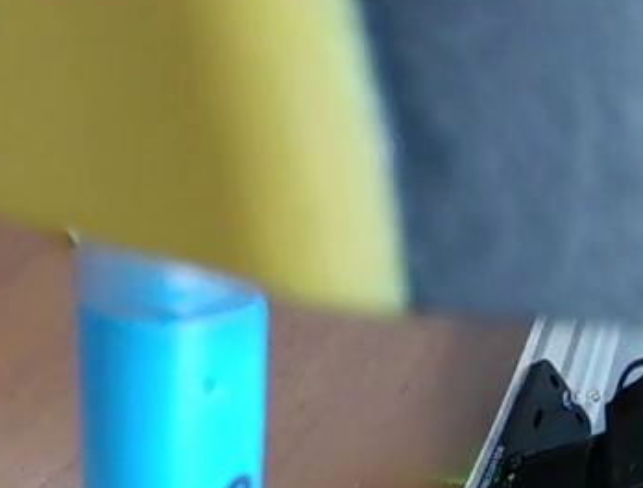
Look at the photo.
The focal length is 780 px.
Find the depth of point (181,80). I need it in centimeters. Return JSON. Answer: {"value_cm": 2.5}
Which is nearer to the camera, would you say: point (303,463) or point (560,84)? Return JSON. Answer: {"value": "point (560,84)"}
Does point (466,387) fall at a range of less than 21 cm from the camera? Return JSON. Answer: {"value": false}
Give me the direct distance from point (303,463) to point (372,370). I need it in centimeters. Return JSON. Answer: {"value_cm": 6.6}
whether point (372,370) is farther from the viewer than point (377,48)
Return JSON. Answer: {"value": true}
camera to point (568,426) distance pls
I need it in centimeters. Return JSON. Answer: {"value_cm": 46.1}
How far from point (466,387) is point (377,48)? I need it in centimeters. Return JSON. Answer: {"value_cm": 41.0}
